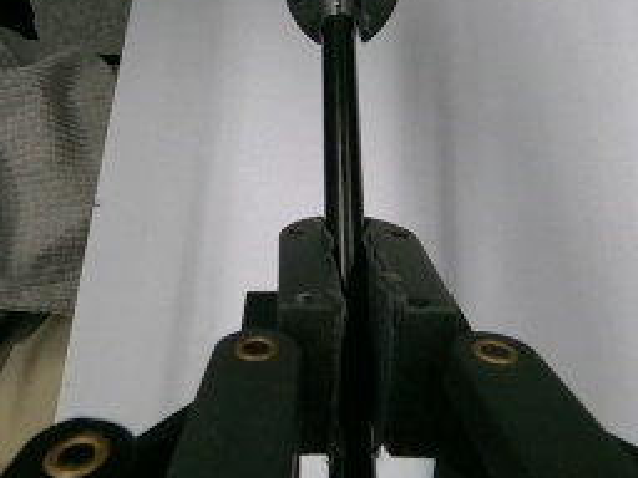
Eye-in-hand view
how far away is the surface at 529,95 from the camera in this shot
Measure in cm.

~27.3 cm

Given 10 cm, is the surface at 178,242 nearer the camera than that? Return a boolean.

false

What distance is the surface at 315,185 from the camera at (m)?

~0.254 m

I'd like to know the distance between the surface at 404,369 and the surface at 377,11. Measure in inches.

~3.0 in

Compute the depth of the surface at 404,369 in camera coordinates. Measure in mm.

~81 mm

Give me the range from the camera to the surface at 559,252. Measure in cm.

~24.4 cm

